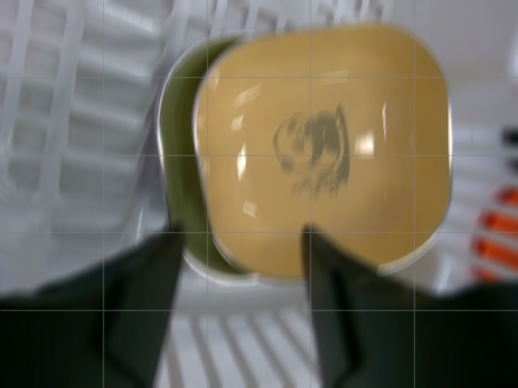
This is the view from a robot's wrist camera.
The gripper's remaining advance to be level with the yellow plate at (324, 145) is 6 cm.
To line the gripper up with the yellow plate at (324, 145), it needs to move 5 cm right.
